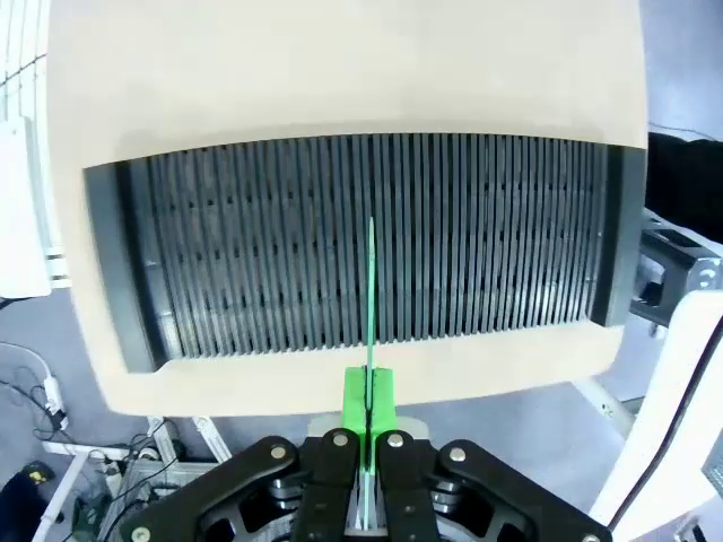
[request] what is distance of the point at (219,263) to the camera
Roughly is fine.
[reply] about 31 cm
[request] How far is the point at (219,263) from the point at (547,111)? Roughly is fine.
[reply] about 32 cm
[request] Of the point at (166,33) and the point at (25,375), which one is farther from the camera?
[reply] the point at (25,375)
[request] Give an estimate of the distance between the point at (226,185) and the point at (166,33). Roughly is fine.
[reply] about 15 cm
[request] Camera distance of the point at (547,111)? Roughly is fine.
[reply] about 32 cm
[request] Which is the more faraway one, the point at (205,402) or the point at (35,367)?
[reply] the point at (35,367)
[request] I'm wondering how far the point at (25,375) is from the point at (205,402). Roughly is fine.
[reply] about 159 cm
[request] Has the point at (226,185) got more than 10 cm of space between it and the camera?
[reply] yep
